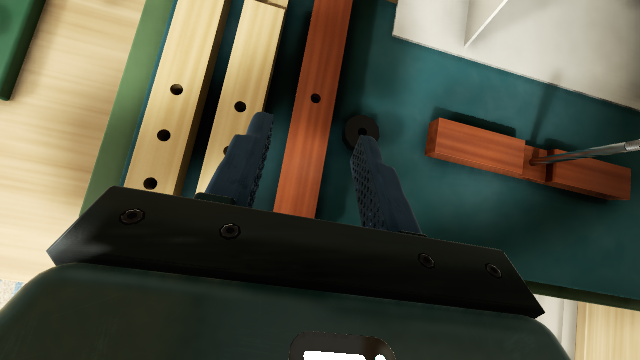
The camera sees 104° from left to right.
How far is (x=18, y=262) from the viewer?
0.304 m

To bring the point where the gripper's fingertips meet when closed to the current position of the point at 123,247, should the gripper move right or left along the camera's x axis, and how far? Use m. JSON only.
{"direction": "left", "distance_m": 0.035}

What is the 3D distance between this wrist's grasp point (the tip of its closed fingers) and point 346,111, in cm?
11.5

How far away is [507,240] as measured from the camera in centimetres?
27.0

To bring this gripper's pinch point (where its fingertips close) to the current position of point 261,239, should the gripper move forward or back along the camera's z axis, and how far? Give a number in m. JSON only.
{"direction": "back", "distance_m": 0.092}

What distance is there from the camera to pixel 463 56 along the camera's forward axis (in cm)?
28.0

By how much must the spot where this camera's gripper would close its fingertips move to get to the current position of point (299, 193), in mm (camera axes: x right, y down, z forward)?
(-14, 36, 68)

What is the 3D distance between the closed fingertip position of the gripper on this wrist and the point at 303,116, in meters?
0.083

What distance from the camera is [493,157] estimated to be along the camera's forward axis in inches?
10.06

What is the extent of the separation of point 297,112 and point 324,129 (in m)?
0.028

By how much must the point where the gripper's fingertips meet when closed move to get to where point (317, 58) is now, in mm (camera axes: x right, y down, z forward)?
(1, -88, 83)

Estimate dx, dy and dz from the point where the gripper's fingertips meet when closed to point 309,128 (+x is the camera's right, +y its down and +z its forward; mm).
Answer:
(-6, -22, 75)

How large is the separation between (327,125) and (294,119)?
3.0 centimetres

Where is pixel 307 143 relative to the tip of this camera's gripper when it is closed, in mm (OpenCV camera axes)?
(-8, -8, 74)

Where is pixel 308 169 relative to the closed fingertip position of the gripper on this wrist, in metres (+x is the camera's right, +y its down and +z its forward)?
(-0.007, 0.015, 0.071)

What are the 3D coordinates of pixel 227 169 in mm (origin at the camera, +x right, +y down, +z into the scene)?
(-34, -4, 94)

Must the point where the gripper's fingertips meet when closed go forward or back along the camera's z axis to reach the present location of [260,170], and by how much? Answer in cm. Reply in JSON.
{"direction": "back", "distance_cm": 3.9}

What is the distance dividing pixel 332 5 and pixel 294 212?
198mm

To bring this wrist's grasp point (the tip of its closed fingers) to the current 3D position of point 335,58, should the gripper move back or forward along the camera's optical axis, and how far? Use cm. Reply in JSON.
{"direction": "forward", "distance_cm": 8.6}

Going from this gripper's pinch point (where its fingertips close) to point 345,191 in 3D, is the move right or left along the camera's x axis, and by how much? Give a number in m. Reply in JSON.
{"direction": "right", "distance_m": 0.028}
